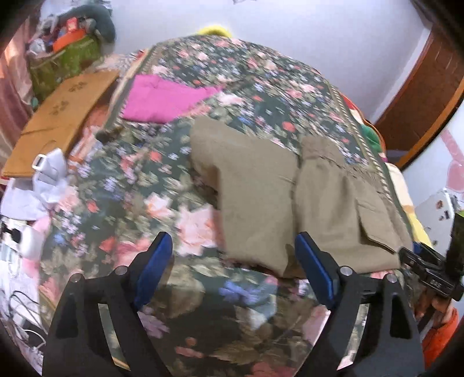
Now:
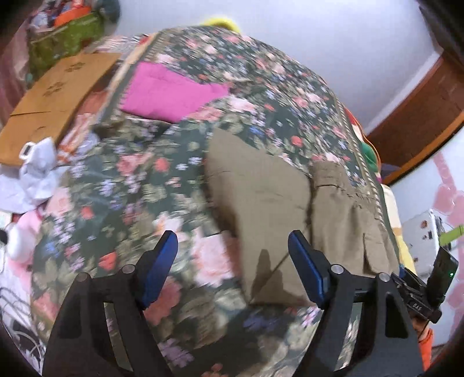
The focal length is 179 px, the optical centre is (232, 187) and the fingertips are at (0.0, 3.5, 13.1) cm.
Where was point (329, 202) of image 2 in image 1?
[315, 172]
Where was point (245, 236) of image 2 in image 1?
[227, 209]
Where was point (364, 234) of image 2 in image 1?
[357, 200]
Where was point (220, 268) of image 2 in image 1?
[201, 239]
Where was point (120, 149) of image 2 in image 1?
[122, 151]
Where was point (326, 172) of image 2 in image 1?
[312, 145]
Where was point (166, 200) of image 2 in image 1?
[158, 184]
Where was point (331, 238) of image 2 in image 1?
[315, 205]
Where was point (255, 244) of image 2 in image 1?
[238, 215]
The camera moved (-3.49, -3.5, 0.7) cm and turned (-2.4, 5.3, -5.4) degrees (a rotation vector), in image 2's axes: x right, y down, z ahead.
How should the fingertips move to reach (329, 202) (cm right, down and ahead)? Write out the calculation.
In image 1: (315, 172)
Lens distortion: too large to triangulate
Estimated depth ≈ 18.9 cm
Right of the camera ≈ 11.5 cm
Down from the camera ≈ 1.8 cm
Offset = (right, down, depth) - fingertips = (11.5, 1.8, 18.9) - (0.0, 3.5, 13.1) = (11.5, -1.7, 5.8) cm
Between the fingers? no
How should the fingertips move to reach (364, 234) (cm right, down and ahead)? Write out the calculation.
In image 1: (357, 200)
Lens distortion: too large to triangulate
Estimated depth ≈ 15.0 cm
Right of the camera ≈ 14.3 cm
Down from the camera ≈ 5.2 cm
Offset = (right, down, depth) - fingertips = (14.3, 5.2, 15.0) - (0.0, 3.5, 13.1) = (14.3, 1.7, 1.9) cm
Between the fingers? no
